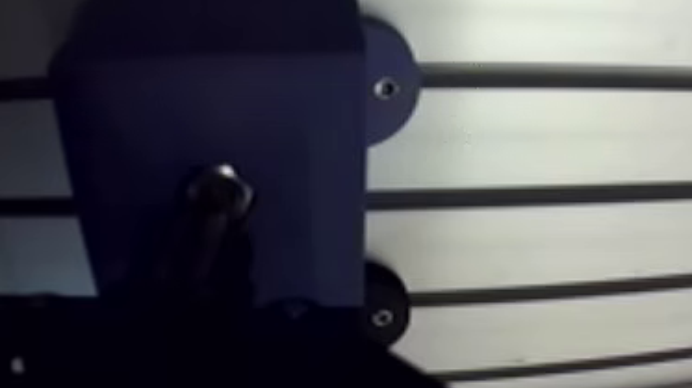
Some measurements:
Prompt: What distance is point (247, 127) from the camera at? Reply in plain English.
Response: Looks like 16.4 centimeters.

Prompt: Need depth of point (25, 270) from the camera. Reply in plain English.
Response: Roughly 27.3 centimeters from the viewpoint.

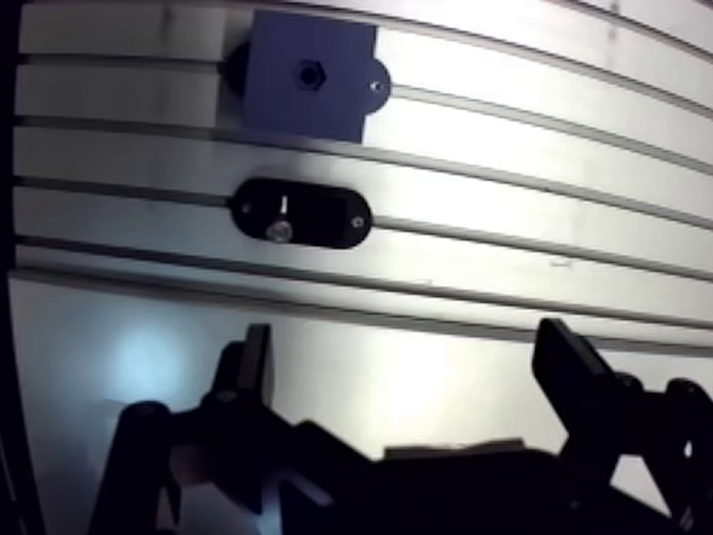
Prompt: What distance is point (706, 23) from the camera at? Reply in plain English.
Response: Looks like 38.1 centimeters.

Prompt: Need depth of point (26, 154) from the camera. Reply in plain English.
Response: Roughly 37.0 centimeters from the viewpoint.

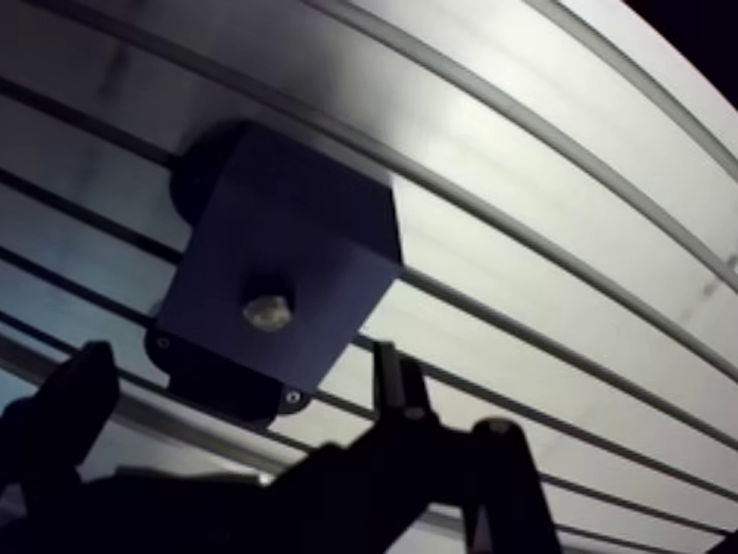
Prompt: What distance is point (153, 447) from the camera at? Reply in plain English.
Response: Looks like 35.2 centimeters.

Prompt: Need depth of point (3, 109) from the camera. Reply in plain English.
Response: Roughly 23.3 centimeters from the viewpoint.

